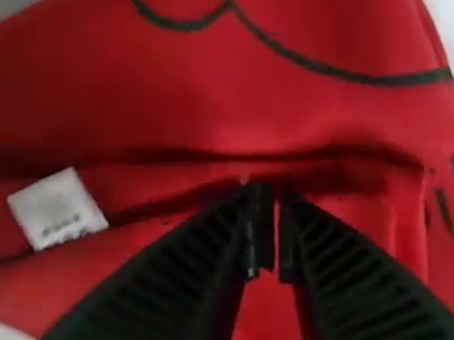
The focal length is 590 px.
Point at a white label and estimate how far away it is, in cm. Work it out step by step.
Pixel: (58, 209)
Opposite edges: (23, 229), (91, 195)
Apparent size = √((91 - 23)² + (229 - 195)²) = 76 px
Actual size ≈ 1.8 cm
Distance = focal length × actual size / apparent size = 590 × 1.8 / 76 = 14.0 cm
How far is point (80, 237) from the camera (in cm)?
14.4
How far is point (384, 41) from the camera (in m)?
0.14
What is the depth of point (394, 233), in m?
0.15
